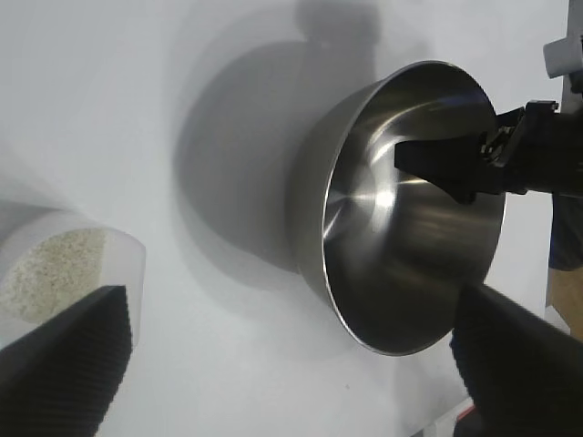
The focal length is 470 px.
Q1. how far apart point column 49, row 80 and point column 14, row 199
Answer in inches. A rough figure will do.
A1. 3

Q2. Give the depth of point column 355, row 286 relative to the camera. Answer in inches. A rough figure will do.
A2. 15

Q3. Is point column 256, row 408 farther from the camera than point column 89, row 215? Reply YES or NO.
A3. YES

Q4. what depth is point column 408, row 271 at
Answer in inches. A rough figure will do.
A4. 16

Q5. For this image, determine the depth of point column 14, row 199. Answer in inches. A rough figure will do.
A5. 11

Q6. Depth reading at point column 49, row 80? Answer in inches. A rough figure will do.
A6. 11

